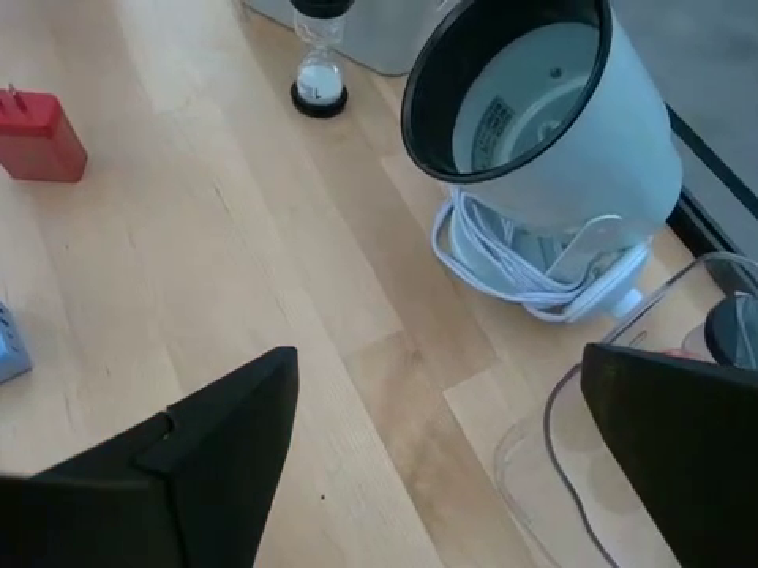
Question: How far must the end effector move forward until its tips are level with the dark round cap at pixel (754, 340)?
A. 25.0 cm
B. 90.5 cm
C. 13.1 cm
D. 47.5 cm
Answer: C

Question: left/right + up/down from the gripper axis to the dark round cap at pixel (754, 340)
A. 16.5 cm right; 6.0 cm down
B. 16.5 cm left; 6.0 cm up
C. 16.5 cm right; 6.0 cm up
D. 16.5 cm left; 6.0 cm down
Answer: A

